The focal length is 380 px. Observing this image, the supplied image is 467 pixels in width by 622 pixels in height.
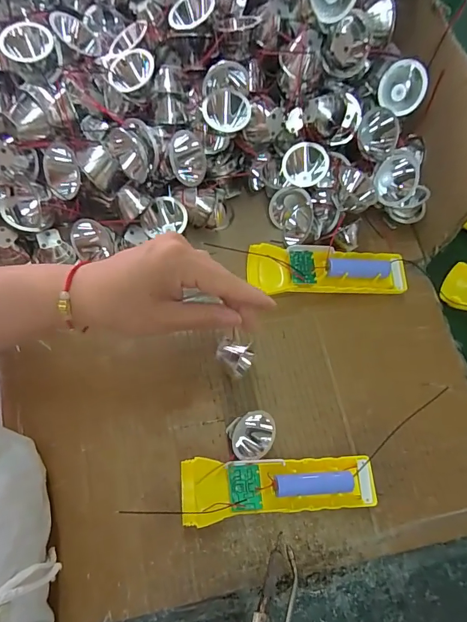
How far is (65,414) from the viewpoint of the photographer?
320 millimetres

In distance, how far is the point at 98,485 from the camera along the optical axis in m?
0.294

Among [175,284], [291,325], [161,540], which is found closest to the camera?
[175,284]

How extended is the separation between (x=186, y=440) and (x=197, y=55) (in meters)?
0.356

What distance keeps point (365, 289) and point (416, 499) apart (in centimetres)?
19.9

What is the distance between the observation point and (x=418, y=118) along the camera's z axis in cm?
41.2

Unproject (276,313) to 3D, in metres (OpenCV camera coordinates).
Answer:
(0.044, 0.008, 0.389)

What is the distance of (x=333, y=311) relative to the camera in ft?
1.287

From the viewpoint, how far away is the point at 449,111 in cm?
38.5

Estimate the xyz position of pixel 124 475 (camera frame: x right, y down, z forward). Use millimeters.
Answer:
(-93, 142, 301)

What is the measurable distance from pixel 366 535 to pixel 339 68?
1.407 ft

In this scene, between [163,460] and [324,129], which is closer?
[163,460]

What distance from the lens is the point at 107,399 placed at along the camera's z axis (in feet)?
1.088

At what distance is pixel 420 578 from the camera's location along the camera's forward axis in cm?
27.4

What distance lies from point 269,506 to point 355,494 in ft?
0.250

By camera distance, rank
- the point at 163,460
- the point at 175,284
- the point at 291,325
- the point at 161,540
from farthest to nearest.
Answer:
the point at 291,325 > the point at 163,460 > the point at 161,540 > the point at 175,284

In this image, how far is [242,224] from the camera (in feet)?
1.404

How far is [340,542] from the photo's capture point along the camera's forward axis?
0.282 meters

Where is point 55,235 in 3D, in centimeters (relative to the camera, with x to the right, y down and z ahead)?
(-16.2, -6.2, 36.3)

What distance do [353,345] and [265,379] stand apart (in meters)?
0.099

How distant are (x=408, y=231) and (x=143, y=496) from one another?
14.68 inches

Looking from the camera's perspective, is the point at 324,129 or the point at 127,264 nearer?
the point at 127,264
